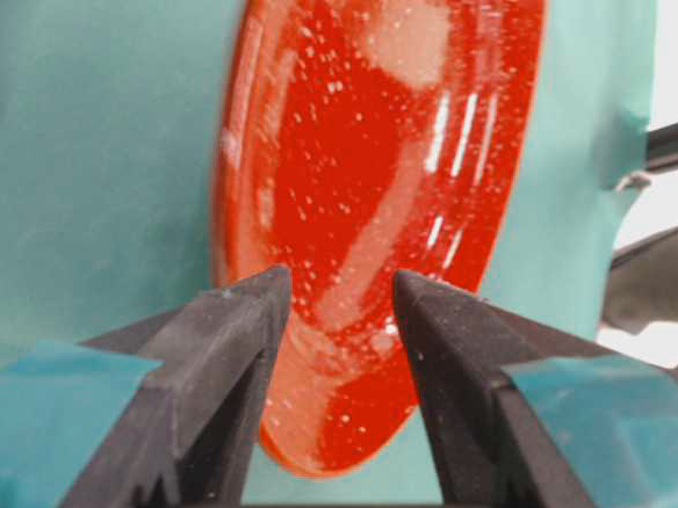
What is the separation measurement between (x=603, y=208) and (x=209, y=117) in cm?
23.4

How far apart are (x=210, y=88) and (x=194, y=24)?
2.9 centimetres

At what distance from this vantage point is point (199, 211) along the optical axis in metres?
0.32

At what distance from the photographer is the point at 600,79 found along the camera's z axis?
437 millimetres

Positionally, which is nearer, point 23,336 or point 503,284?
point 23,336

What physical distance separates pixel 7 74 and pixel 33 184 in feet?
0.15

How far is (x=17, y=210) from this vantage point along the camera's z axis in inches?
11.34

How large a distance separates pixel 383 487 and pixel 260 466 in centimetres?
6.3

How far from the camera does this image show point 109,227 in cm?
30.2

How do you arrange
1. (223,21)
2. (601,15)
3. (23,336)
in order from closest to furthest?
(23,336)
(223,21)
(601,15)

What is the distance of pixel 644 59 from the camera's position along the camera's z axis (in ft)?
1.49

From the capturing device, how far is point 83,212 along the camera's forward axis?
29.8 cm

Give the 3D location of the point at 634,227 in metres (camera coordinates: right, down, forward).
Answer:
(0.175, -0.015, 0.436)

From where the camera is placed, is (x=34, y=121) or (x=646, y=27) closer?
(x=34, y=121)

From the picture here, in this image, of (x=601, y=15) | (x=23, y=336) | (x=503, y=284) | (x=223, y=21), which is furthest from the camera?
(x=601, y=15)

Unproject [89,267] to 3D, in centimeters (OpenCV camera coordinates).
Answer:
(-10.0, 0.5, 29.7)

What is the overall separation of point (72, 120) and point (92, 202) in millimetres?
34

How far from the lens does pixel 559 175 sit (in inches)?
16.29

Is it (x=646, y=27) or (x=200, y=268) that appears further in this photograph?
(x=646, y=27)

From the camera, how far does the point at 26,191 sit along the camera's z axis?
11.41 inches

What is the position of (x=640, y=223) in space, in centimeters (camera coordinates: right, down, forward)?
(17.9, -1.8, 43.8)

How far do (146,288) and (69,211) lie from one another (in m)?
0.04

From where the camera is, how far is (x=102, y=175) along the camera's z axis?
0.30 m
